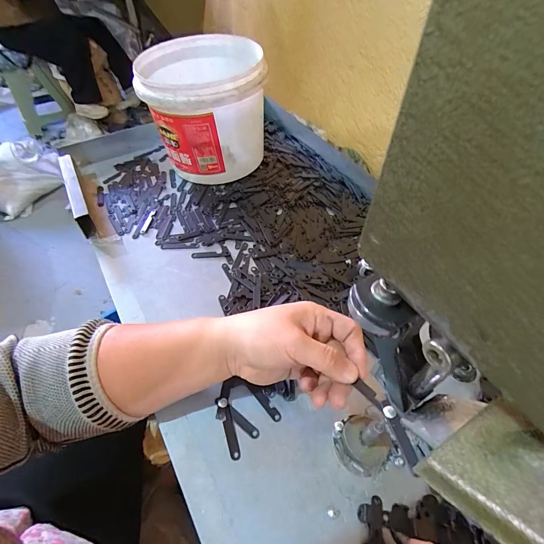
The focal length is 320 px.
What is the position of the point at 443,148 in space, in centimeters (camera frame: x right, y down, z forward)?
(3.8, -2.8, 7.2)

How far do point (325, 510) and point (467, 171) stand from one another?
0.28 m

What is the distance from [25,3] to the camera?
1740 mm

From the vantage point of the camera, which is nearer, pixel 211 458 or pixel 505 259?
pixel 505 259

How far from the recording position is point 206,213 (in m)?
0.48

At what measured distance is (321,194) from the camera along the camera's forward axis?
1.676 ft

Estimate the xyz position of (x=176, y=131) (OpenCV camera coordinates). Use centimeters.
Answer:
(-13.6, -20.0, 46.1)

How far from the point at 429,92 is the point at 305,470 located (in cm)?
29.3

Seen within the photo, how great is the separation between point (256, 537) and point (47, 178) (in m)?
2.02

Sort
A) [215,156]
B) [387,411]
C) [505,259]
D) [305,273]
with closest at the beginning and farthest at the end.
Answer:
[505,259] < [387,411] < [305,273] < [215,156]

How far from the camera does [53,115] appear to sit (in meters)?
2.13

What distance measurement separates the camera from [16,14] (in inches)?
71.97

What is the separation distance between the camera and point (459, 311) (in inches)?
3.44

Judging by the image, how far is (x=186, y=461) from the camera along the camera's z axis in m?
0.28

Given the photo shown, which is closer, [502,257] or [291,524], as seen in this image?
[502,257]

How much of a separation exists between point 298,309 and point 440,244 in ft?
0.63

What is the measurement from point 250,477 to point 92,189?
0.48m

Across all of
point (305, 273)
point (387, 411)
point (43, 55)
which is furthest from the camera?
point (43, 55)

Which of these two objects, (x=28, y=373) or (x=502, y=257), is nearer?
(x=502, y=257)

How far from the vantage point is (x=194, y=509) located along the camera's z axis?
263mm

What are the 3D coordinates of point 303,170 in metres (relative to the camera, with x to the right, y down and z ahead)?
(0.052, -0.172, 0.545)

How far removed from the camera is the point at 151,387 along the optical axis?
0.888 feet
